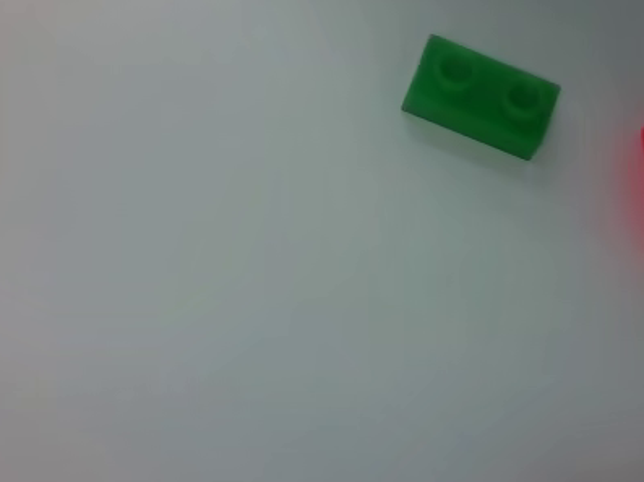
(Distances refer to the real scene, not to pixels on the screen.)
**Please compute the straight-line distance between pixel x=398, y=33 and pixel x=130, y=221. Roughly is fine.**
From pixel x=398, y=33 to pixel x=130, y=221 it is 7 cm.

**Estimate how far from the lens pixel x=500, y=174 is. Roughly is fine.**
The depth of pixel x=500, y=174 is 22 cm.

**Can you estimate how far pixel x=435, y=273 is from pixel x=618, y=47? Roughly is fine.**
The distance from pixel x=618, y=47 to pixel x=435, y=273 is 7 cm.

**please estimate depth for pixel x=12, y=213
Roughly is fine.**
Relative to the camera, pixel x=12, y=213 sits at a depth of 21 cm.

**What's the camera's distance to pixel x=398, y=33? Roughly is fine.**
The camera sees pixel x=398, y=33 at a depth of 23 cm.

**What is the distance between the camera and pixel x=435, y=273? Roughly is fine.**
Along the camera's viewing axis, pixel x=435, y=273 is 21 cm out.

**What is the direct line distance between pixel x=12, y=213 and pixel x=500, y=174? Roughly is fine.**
The distance from pixel x=12, y=213 to pixel x=500, y=174 is 10 cm.

